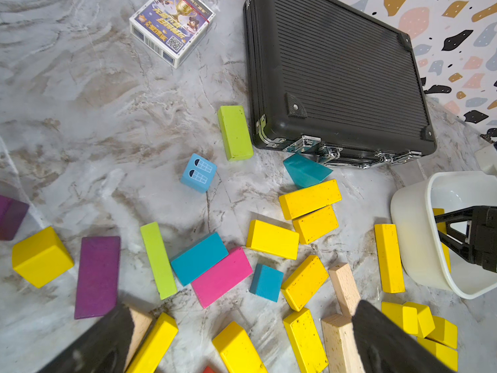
**Question:** What is the maximum extent of the yellow bar at pixel x=309, y=277 (cm)?
**Answer:** approximately 6.0 cm

**Question:** Looking at the yellow bar at pixel x=309, y=277, how wide is it (cm)?
**Answer:** approximately 3.4 cm

**Question:** Which is nearest the camera out of the light-blue cube at pixel x=198, y=175 and the white bin?
**Answer:** the light-blue cube

**Question:** Which is closer to where the photo was taken from, the yellow block at pixel x=41, y=259 or the yellow bar at pixel x=309, y=277?
**Answer:** the yellow block

